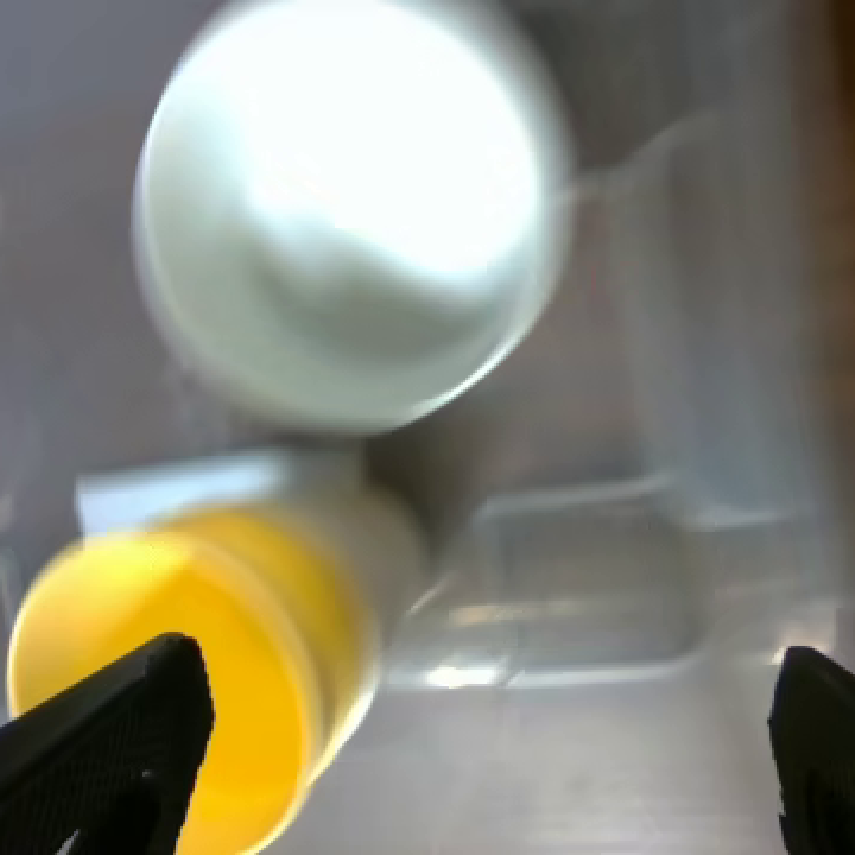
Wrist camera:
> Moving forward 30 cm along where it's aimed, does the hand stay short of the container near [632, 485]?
No
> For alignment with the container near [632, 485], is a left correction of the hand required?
No
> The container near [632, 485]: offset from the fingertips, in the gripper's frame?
Right by 5.3 cm, then down by 6.3 cm, then forward by 17.0 cm
